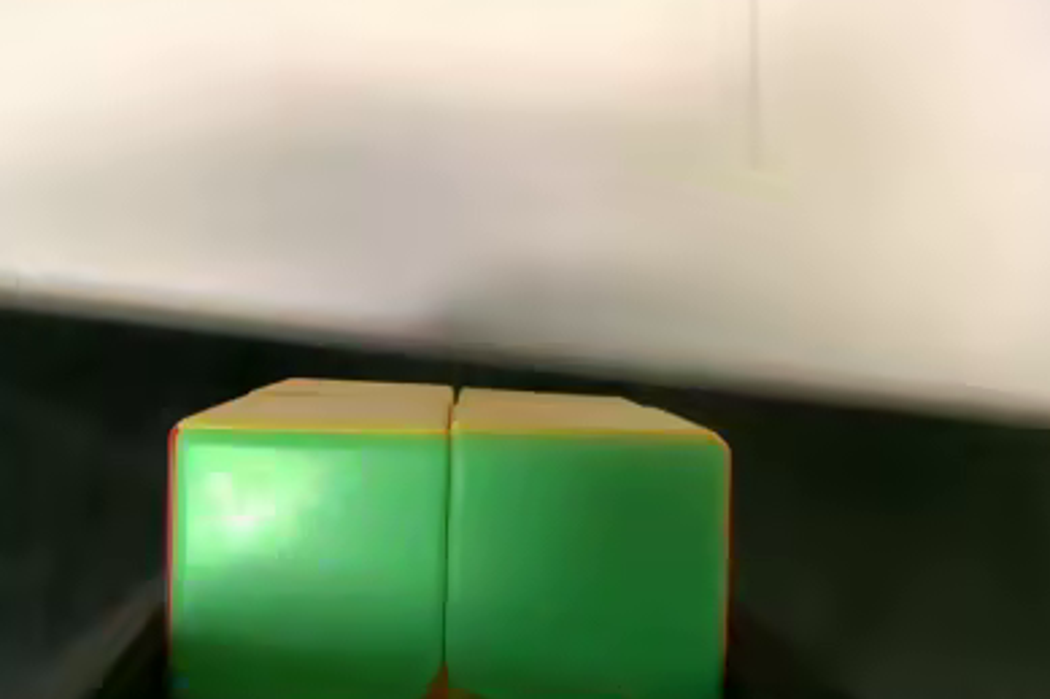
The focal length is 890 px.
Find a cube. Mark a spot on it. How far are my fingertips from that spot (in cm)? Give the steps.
Where the fingertips would meet: at (446, 590), depth ≈ 9.9 cm
Cube: at (589, 481), depth ≈ 7.4 cm
Forward = object depth - fingertip depth = 7.4 - 9.9 = -2.5 cm
Right of the fingertips ≈ 1.2 cm
Down from the fingertips ≈ -1.7 cm
Distance = sqrt(forward^2 + right^2 + down^2) = sqrt((-2.5)^2 + 1.2^2 + (-1.7)^2) = 3.3 cm
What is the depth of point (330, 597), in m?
0.07
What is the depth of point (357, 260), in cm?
19.7
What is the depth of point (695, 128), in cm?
22.5
